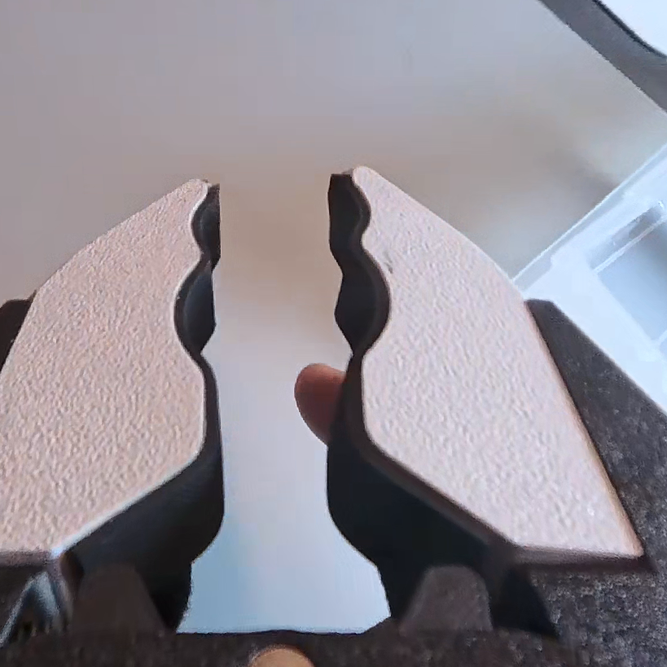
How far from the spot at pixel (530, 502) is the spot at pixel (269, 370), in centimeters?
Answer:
13
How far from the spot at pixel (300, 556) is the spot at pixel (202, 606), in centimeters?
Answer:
3
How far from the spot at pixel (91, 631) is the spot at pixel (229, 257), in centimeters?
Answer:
16
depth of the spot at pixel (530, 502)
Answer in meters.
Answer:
0.07
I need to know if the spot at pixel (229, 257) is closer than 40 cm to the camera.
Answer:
yes
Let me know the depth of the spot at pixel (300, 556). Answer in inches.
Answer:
7
